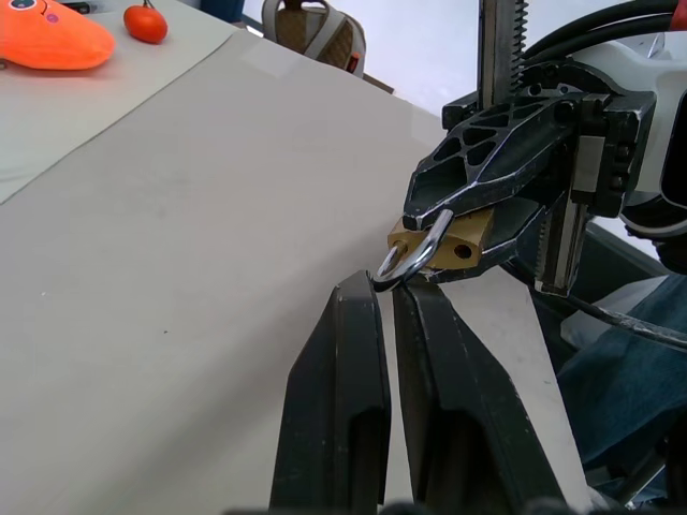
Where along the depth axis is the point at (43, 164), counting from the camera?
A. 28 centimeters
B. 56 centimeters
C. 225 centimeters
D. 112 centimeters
A.
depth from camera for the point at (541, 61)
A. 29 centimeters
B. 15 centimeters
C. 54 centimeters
B.
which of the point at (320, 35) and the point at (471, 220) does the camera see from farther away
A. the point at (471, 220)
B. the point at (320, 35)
B.
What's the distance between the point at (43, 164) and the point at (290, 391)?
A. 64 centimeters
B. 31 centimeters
B.
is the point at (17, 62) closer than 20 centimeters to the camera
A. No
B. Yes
A.
